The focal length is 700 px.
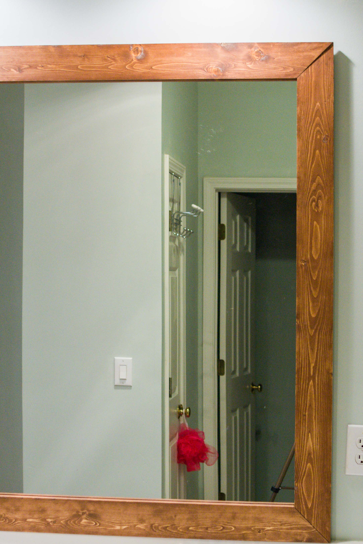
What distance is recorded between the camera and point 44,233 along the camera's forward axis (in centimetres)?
165

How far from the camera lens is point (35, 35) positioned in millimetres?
1683

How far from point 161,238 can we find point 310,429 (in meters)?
0.55

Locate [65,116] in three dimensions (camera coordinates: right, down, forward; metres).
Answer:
(-0.27, -0.36, 1.64)

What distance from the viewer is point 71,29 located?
1665mm

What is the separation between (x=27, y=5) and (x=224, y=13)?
1.56 feet

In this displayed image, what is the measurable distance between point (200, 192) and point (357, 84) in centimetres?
43

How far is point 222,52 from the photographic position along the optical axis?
1.58 m

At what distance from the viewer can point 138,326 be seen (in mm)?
1612

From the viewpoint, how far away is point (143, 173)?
63.1 inches

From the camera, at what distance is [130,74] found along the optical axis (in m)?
1.62

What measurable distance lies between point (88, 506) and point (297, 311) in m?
0.66

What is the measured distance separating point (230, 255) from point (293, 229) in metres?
0.16

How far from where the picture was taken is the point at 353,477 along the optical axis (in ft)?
5.17

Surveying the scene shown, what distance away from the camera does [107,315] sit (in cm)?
163

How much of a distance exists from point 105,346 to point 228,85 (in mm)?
658

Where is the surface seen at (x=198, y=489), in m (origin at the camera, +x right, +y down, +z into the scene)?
(0.04, 0.50, 1.61)

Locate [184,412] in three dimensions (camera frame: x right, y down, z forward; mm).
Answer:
(6, 320, 1592)
